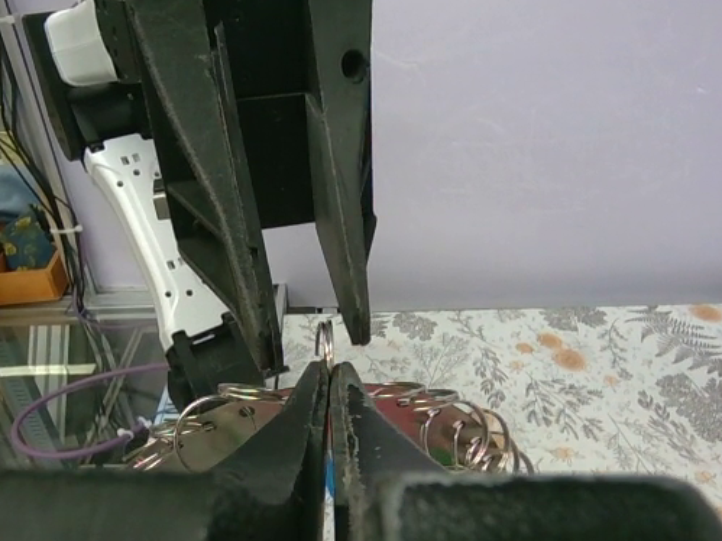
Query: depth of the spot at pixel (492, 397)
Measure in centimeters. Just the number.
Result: 64.6
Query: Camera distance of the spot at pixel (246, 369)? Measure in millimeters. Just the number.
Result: 499
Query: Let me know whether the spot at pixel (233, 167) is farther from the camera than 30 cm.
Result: no
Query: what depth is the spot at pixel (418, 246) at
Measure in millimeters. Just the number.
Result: 821
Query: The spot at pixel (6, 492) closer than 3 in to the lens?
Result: yes
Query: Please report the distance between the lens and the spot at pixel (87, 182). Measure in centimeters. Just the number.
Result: 74.5
